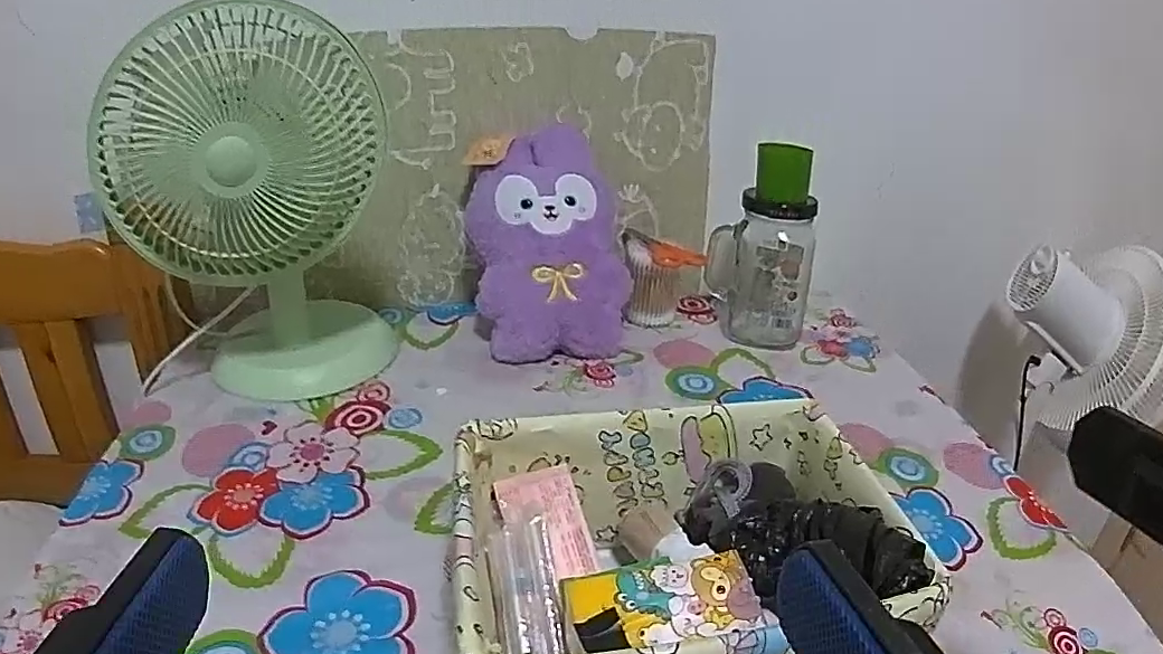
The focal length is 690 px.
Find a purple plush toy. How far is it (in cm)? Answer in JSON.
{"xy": [552, 248], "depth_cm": 59.2}
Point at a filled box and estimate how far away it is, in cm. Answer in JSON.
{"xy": [690, 598], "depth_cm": 25.3}
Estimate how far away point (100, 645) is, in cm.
7.5
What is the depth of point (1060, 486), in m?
0.979
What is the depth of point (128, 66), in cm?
39.6
